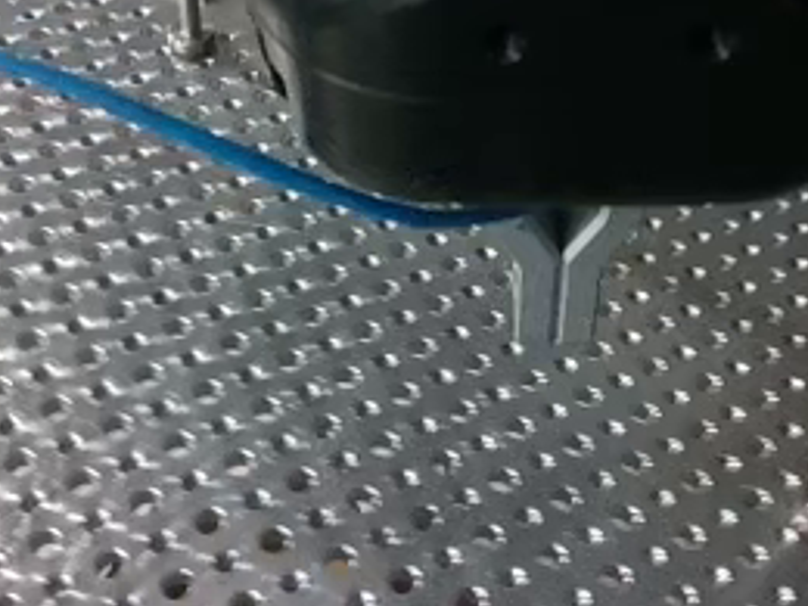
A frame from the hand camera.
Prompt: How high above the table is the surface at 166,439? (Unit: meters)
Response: 0.000 m

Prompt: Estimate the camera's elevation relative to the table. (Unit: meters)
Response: 0.270 m

